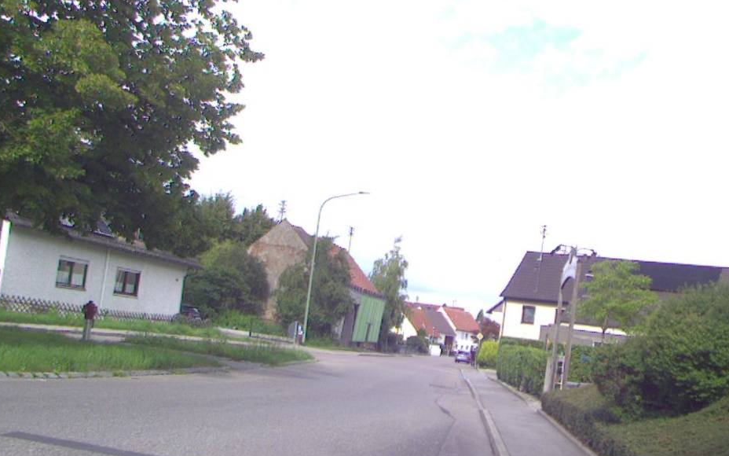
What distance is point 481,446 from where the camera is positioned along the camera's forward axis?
9.91m

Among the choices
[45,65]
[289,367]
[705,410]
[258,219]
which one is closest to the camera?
[705,410]

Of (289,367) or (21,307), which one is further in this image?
(21,307)

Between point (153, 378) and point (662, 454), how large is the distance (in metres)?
9.05

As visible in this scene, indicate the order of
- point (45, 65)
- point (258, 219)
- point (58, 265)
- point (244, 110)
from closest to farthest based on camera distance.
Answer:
point (45, 65)
point (244, 110)
point (58, 265)
point (258, 219)

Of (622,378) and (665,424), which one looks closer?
(665,424)

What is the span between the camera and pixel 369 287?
242 feet

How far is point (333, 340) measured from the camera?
2194 inches

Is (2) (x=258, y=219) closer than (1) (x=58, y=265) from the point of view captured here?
No

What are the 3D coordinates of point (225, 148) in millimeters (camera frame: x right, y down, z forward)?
(-2603, -1394, 15409)

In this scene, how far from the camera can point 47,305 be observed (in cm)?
3533

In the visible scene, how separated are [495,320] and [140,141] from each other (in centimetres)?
5493

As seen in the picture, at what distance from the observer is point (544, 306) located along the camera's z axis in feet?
174

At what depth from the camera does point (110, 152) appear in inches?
613

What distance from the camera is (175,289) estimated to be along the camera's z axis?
44.2 meters

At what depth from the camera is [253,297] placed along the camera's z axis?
54.9m

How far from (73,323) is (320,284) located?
25781 mm

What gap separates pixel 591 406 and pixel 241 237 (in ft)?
204

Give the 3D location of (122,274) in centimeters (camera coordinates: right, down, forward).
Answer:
(-1266, 250, 4261)

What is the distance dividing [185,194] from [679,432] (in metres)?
13.5

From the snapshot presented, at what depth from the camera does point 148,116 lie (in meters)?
15.6

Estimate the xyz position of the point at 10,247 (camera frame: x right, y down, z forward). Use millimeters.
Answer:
(-14186, 889, 33277)

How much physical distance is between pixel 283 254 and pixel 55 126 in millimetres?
47715
